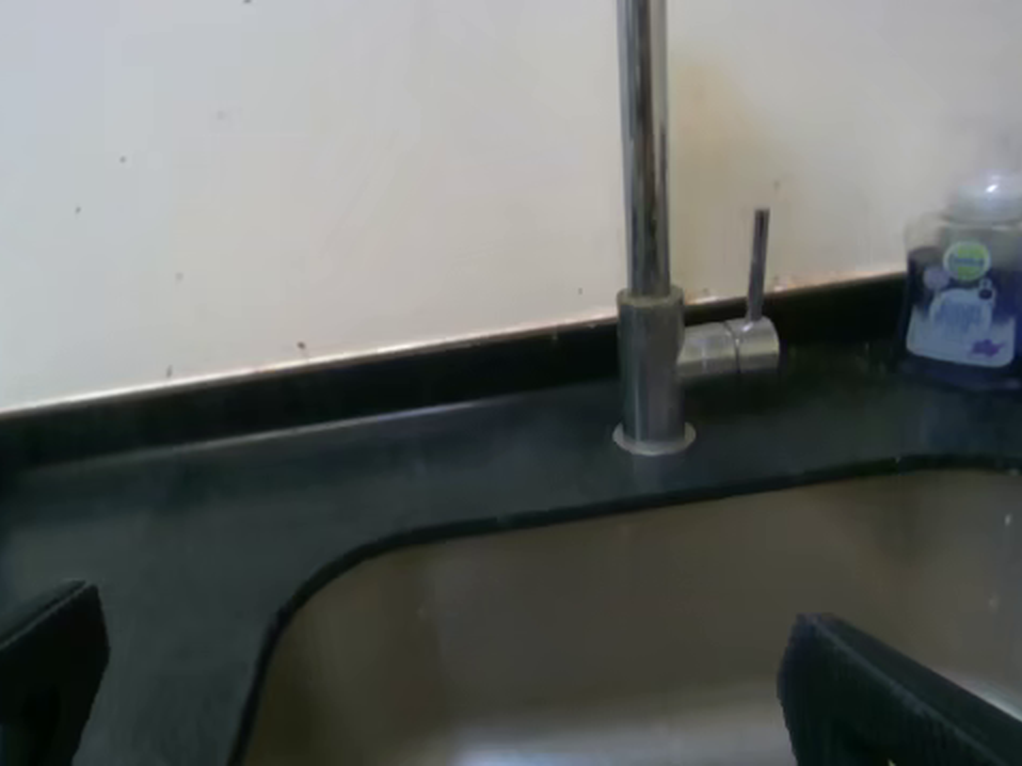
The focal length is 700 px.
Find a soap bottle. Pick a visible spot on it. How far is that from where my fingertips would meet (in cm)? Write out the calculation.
Where the fingertips would meet: pixel (445, 636), depth ≈ 9.7 cm
Soap bottle: pixel (988, 250), depth ≈ 39.5 cm
Forward = object depth - fingertip depth = 39.5 - 9.7 = 29.8 cm
Right of the fingertips ≈ 31.1 cm
Down from the fingertips ≈ -11.3 cm
Total distance = sqrt(forward^2 + right^2 + down^2) = sqrt(29.8^2 + 31.1^2 + (-11.3)^2) = 44.5 cm
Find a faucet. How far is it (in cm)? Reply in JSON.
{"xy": [671, 353], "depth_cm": 39.3}
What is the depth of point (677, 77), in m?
0.436
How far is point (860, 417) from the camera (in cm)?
41.6
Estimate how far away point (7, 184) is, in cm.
45.4
